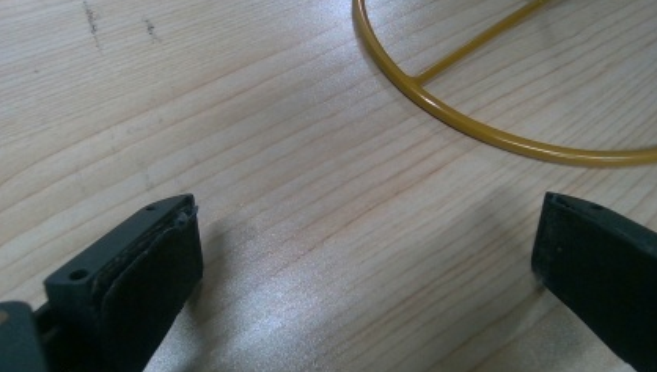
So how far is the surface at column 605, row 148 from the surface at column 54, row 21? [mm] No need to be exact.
about 278 mm
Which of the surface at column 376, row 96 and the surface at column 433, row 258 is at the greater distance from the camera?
the surface at column 376, row 96
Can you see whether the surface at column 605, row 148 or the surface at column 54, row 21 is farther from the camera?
the surface at column 54, row 21
